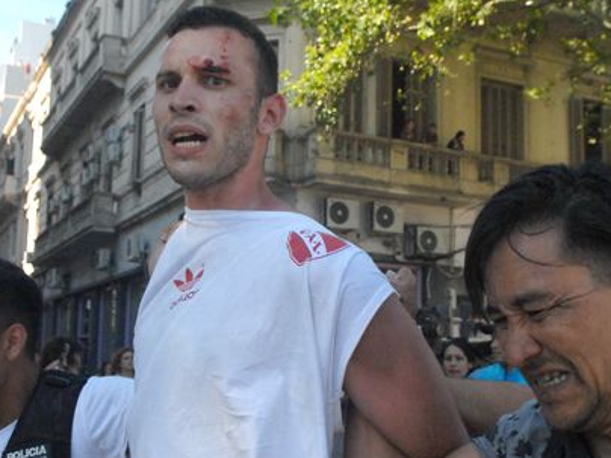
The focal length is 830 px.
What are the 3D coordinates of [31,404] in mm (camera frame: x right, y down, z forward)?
(-741, 474, 2205)

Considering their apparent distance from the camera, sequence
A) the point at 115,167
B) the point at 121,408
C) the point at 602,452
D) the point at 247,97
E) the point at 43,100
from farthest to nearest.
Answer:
the point at 43,100 > the point at 115,167 > the point at 121,408 > the point at 247,97 > the point at 602,452

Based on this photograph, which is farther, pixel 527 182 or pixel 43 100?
pixel 43 100

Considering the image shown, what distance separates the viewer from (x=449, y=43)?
1236 centimetres

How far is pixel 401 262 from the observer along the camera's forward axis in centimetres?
1499

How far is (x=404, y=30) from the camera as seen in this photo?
46.0 ft

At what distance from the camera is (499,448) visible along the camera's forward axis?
1.47 metres

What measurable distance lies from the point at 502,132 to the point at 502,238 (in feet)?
50.7

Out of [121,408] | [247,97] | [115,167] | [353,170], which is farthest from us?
[115,167]

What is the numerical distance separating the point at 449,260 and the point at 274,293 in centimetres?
1389

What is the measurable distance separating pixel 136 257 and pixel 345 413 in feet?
54.7

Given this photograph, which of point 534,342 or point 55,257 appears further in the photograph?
point 55,257

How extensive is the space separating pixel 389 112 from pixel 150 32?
6.74 meters

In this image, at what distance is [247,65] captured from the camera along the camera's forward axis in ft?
5.91

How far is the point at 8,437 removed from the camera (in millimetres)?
2182

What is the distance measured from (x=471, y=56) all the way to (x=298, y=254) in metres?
11.9

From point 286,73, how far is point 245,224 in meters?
12.2

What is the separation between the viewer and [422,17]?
11612 millimetres

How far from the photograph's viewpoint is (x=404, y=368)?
58.5 inches

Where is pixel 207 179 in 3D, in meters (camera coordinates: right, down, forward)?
(-0.20, -0.10, 1.73)

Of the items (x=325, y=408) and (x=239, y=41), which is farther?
(x=239, y=41)

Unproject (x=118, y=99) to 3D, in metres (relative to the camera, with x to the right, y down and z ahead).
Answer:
(-4.76, -3.30, 21.22)

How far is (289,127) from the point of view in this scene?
1463 cm
